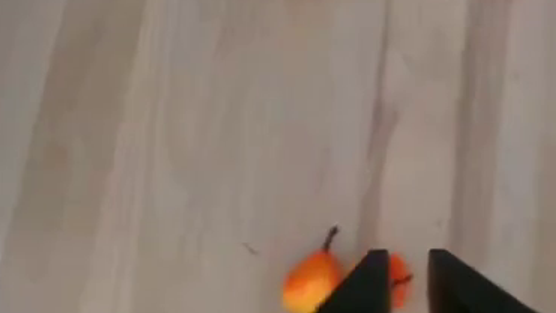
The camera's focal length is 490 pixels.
deeper of the spot at pixel (387, 177) and the spot at pixel (5, 77) - the spot at pixel (5, 77)
the fruit near (313, 280) depth value - 22.9 cm
spatial distance the fruit near (313, 280) to the spot at pixel (5, 228) - 17.3 cm
the spot at pixel (155, 131) distance from the spot at pixel (280, 181) - 7.7 cm
sensor-to-spot at pixel (254, 74) distance - 28.6 cm
